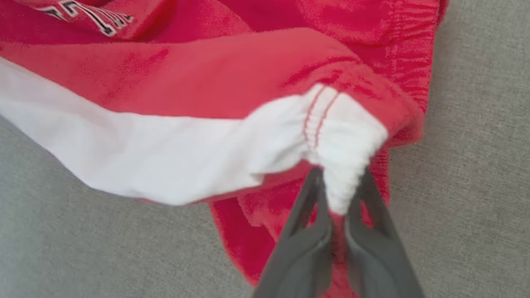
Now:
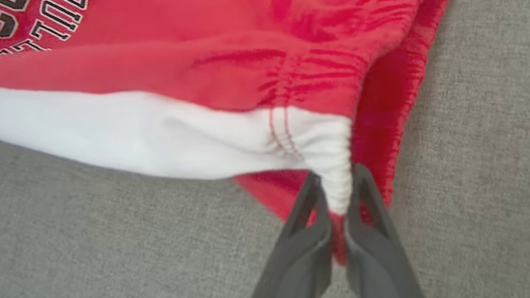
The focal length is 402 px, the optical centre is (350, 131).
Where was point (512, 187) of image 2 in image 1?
out of view
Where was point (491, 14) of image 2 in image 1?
out of view
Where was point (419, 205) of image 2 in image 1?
out of view
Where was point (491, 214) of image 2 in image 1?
out of view
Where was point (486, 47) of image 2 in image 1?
out of view
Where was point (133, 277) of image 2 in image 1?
out of view
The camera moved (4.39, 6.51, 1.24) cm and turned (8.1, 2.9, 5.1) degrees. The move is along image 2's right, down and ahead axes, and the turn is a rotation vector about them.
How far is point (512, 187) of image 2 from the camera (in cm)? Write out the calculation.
Same point in image 1: out of view, so can't triangulate
Depth by eye ≈ 12.8 cm
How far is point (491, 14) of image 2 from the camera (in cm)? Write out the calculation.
Same point in image 1: out of view, so can't triangulate
Depth by eye ≈ 15.4 cm
